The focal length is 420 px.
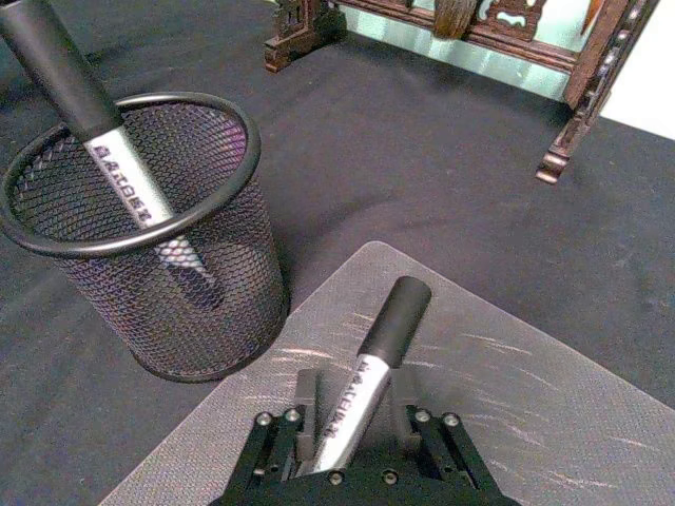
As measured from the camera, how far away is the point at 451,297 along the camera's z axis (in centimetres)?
21.4

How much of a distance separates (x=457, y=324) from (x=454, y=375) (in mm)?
27

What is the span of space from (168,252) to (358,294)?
112mm

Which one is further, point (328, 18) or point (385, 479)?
point (328, 18)

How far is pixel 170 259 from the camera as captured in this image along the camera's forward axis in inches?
5.14

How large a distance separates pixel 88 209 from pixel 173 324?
0.204ft

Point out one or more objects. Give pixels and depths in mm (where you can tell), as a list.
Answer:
- silver barrel (364, 369): 154 mm
- round black mesh cup (138, 233)

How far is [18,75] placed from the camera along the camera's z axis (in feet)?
1.24

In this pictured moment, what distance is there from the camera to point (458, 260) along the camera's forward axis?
0.23 m

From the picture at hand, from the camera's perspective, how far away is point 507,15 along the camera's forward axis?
272 mm

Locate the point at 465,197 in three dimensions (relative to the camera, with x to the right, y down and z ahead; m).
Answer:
(0.083, -0.035, 0.262)

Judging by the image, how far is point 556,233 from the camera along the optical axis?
0.24m

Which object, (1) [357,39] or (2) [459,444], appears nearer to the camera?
(2) [459,444]

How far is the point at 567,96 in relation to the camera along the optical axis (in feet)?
0.88

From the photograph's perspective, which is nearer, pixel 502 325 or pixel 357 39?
pixel 502 325

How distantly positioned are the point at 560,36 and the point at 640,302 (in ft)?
0.60

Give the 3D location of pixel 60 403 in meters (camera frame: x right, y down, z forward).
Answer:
(-0.123, 0.067, 0.184)

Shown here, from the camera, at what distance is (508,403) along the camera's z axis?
180 mm
